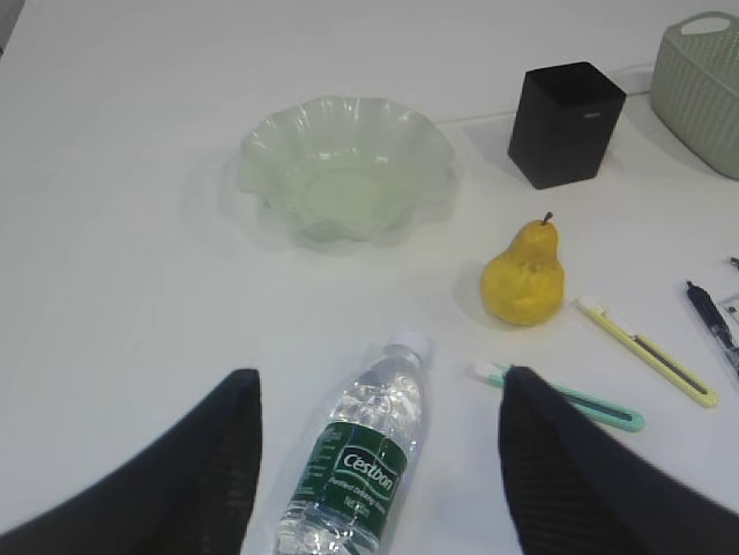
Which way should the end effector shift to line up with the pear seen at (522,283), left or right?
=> Right
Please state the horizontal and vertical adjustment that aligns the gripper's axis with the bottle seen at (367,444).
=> Left by 0.2 inches / down by 6.5 inches
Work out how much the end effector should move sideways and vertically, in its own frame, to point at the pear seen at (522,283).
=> Right by 4.6 inches / down by 4.3 inches
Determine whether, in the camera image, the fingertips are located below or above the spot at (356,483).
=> Above
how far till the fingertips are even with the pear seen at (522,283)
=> 12.4 inches
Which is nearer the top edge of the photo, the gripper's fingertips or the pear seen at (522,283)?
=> The pear seen at (522,283)
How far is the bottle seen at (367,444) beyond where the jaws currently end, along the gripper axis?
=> 7.6 inches
